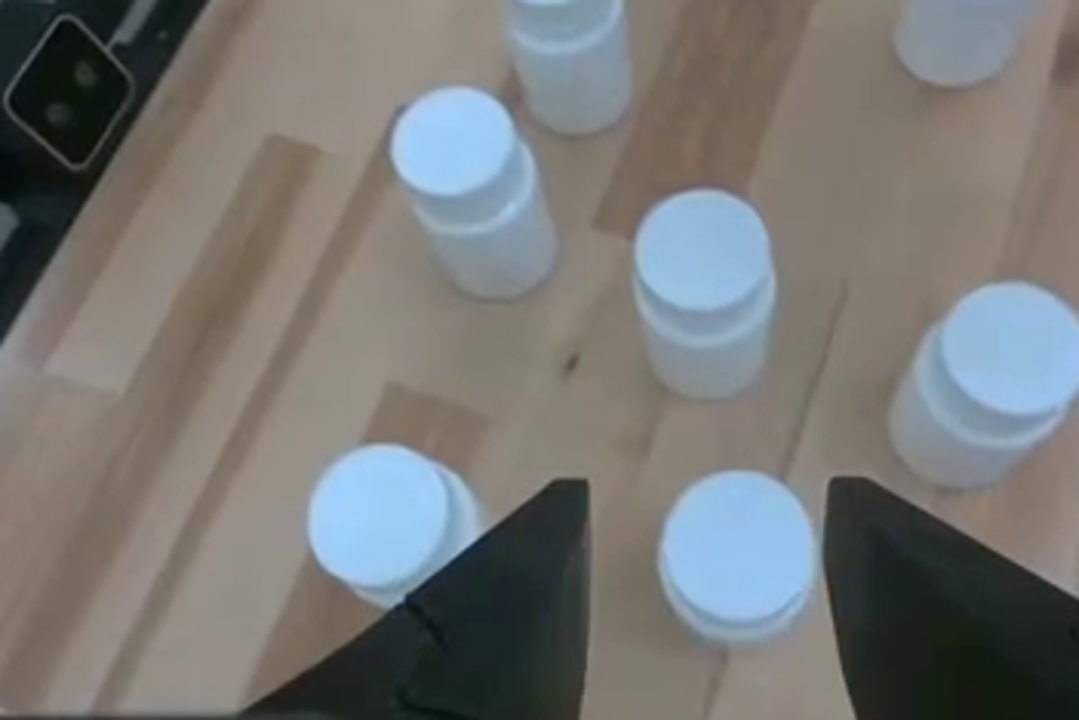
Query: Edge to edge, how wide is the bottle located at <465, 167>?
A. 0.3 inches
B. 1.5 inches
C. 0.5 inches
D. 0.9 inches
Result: B. 1.5 inches
